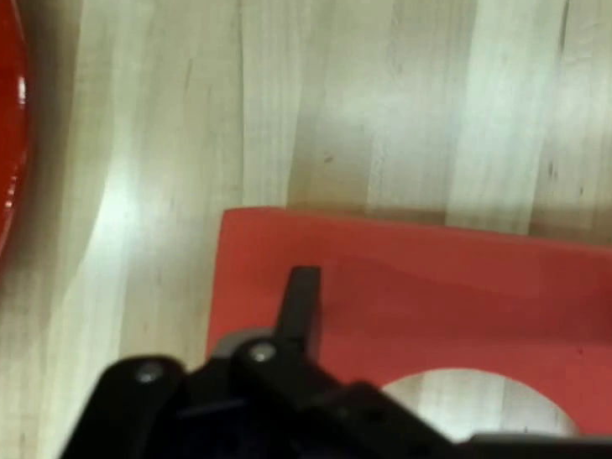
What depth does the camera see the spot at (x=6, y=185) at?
0.207 m

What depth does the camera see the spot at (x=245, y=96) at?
0.210 m

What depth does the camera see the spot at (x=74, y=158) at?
0.227 m

